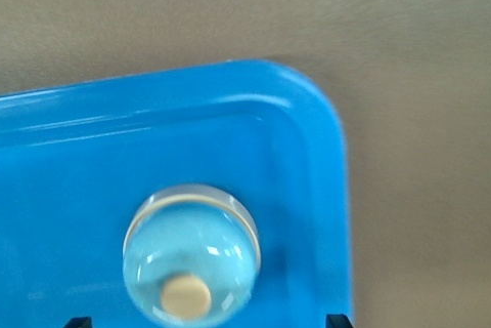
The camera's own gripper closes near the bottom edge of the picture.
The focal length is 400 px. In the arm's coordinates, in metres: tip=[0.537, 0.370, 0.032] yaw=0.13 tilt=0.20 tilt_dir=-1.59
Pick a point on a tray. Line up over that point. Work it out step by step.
Tray: pixel (27, 185)
Going straight down, the gripper lands at: (209, 323)
Gap right in the image ≈ -0.087 m
Gap up in the image ≈ 0.049 m
Image right, in the arm's axes = (cos(yaw), sin(yaw)) = (cos(0.13), sin(0.13)) = (0.992, 0.130)
Image up, in the arm's axes = (-sin(yaw), cos(yaw)) = (-0.130, 0.992)
Move = gap right · image right + gap up · image up = -0.087 · (0.992, 0.130) + 0.049 · (-0.130, 0.992) = (-0.093, 0.037) m
Goal = tip + move = (0.537, 0.370) + (-0.093, 0.037) = (0.444, 0.407) m
Distance to move = √((-0.093)² + 0.037²) = 0.100 m
Already lined up (within 0.02 m)? 0.100 ≥ 0.02, so no
